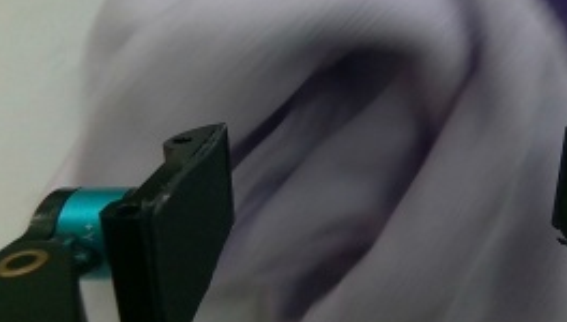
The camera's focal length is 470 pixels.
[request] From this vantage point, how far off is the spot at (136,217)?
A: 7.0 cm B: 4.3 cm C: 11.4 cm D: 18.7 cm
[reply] A: 7.0 cm
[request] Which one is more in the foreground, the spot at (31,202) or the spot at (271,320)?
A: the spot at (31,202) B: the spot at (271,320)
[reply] B: the spot at (271,320)
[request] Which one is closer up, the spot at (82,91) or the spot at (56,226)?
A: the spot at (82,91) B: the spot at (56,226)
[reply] B: the spot at (56,226)
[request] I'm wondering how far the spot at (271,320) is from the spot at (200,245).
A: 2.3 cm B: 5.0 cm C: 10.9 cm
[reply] C: 10.9 cm
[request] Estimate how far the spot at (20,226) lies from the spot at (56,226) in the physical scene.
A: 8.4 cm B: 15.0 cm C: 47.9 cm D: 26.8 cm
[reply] B: 15.0 cm
